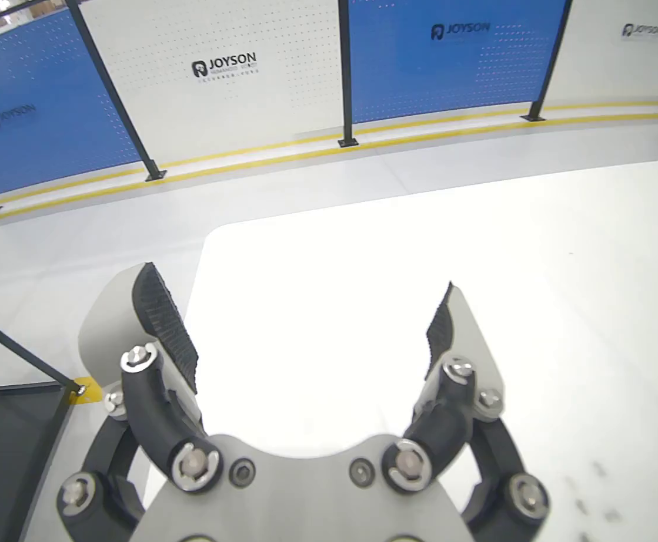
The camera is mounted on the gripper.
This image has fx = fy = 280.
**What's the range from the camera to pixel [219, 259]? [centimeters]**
33

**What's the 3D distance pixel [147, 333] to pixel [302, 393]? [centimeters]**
15

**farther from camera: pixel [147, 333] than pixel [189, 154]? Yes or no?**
no

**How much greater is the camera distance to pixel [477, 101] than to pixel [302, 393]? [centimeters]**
186

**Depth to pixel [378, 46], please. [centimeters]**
172

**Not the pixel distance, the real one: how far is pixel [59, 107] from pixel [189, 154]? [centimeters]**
82

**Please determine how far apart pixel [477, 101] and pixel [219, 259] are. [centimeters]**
246

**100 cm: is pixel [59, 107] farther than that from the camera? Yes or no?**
yes

